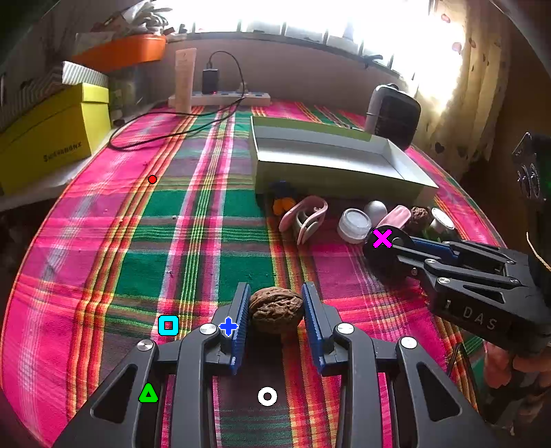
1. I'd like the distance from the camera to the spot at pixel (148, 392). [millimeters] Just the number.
44
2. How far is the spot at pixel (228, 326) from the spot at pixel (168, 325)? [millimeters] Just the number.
54
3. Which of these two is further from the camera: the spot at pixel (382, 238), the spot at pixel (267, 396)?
spot at pixel (382, 238)
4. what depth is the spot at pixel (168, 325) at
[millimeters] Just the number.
107
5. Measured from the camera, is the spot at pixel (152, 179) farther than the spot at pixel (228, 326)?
yes
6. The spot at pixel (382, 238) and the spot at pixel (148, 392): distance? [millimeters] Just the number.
176
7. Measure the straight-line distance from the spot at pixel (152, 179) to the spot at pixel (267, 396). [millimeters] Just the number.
224
